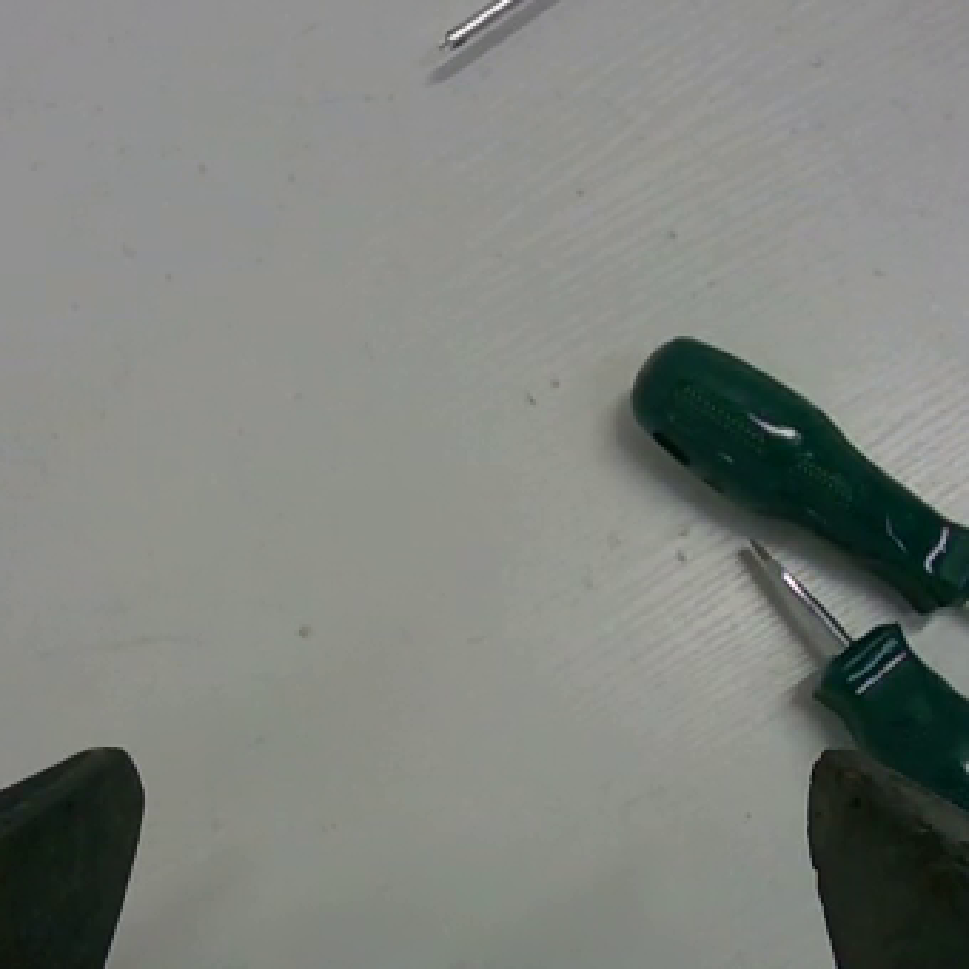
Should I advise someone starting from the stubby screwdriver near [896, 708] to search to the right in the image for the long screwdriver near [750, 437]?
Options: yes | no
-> no
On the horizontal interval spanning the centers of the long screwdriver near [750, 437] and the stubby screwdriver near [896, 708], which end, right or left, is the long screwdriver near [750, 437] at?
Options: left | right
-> left
